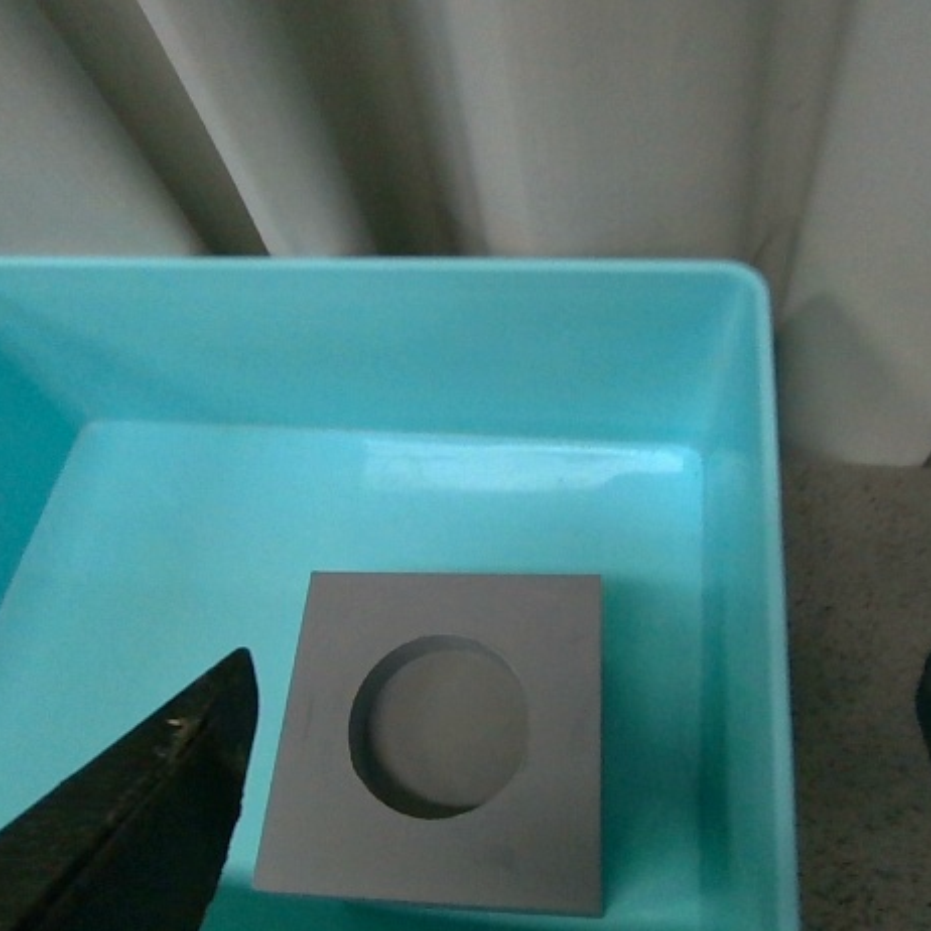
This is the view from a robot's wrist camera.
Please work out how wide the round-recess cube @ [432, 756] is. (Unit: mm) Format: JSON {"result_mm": 89}
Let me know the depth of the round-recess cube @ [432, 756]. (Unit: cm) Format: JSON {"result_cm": 22.7}
